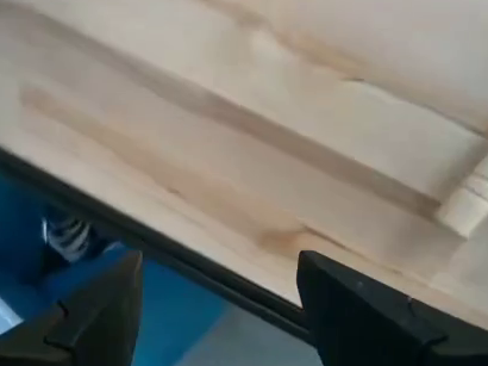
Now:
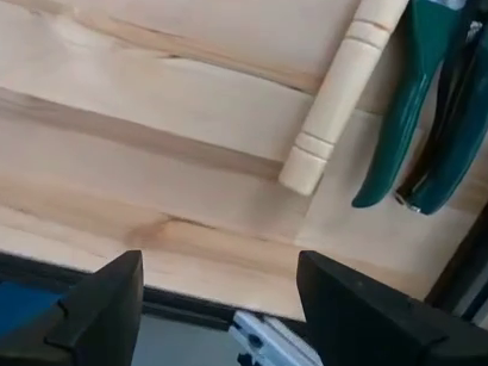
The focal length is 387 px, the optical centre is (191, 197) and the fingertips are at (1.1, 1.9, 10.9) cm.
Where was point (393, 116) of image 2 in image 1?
out of view
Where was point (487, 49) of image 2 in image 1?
out of view
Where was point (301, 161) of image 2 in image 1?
[467, 202]
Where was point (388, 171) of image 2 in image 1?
out of view
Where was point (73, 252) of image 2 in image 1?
[205, 238]
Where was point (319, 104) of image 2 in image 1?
out of view
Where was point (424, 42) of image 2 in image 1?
out of view
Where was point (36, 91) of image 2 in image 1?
[218, 89]
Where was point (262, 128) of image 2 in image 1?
[425, 162]
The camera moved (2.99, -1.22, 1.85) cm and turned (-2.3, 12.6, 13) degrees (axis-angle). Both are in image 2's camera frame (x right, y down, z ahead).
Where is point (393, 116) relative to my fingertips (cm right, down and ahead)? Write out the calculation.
Same point in image 1: out of view, so can't triangulate
Depth by eye ≈ 17.6 cm
Right of the camera = (x - centre x) × depth / focal length = (393 - 191) × 17.6 / 387 = 9.2 cm
Down from the camera = (y - centre y) × depth / focal length = (116 - 197) × 17.6 / 387 = -3.7 cm
Offset = (right, down, depth) - fingertips = (9.2, -3.7, 17.6) - (1.1, 1.9, 10.9) = (8.1, -5.6, 6.7) cm
Between the fingers? no
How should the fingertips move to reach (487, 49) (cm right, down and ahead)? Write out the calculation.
Same point in image 1: out of view, so can't triangulate
Depth by eye ≈ 15.9 cm
Right of the camera ≈ 12.3 cm
Down from the camera ≈ -6.2 cm
Offset = (right, down, depth) - fingertips = (12.3, -6.2, 15.9) - (1.1, 1.9, 10.9) = (11.2, -8.1, 5.0) cm
Between the fingers? no
